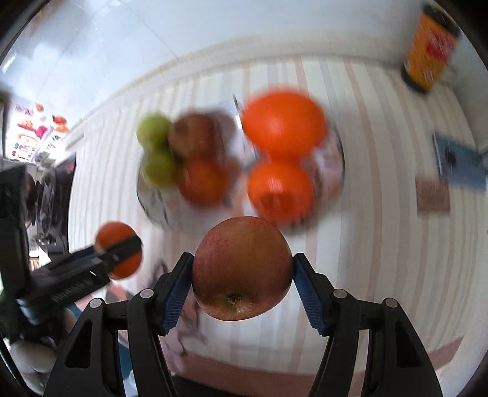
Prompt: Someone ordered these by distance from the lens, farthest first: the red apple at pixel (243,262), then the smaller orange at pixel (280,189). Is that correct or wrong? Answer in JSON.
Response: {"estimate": "wrong"}

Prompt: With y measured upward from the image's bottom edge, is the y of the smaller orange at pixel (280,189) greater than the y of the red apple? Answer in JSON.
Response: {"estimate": "yes"}

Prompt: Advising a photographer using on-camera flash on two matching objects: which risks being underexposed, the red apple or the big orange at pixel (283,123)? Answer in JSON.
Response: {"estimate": "the big orange"}

